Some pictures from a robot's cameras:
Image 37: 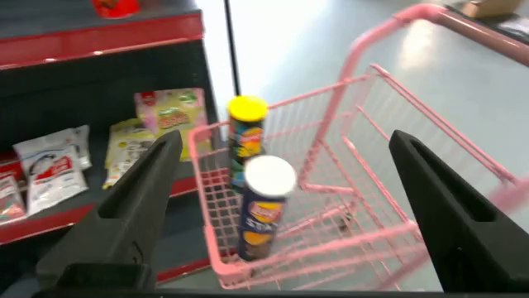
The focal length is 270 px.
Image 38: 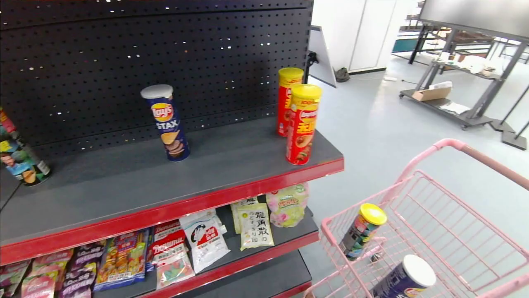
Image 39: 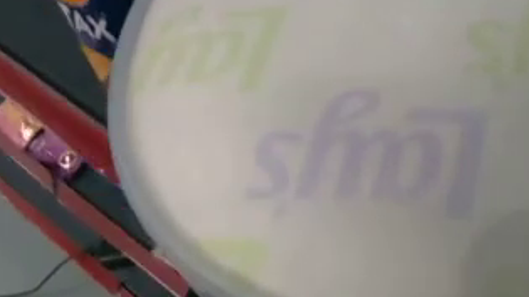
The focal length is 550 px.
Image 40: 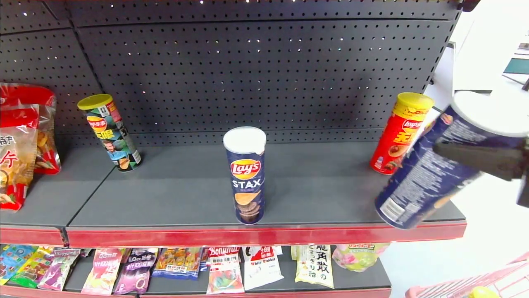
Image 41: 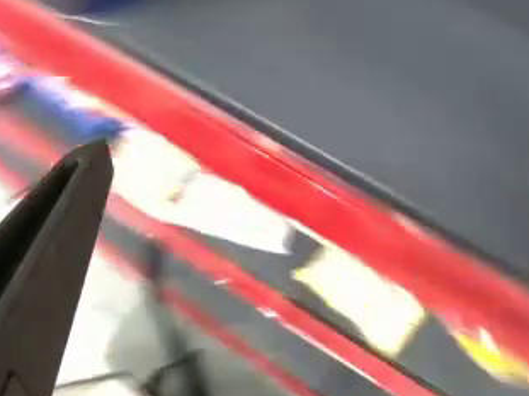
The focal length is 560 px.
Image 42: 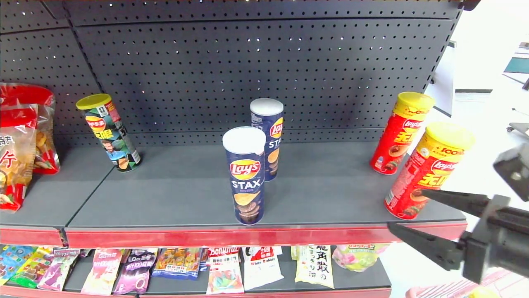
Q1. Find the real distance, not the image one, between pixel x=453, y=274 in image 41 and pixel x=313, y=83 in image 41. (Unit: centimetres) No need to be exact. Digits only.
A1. 13

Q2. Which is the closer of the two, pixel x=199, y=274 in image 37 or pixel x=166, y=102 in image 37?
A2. pixel x=166, y=102 in image 37

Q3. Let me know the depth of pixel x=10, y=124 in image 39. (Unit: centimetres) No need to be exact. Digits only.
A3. 102

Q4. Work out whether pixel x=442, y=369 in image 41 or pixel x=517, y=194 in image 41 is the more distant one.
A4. pixel x=442, y=369 in image 41

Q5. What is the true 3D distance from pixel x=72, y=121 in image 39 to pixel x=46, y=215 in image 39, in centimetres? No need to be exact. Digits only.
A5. 101

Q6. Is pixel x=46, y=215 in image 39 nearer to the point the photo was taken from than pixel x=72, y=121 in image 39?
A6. no

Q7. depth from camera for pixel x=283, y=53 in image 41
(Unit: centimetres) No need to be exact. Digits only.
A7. 32

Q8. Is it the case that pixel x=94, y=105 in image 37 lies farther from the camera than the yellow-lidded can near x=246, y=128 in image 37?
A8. yes

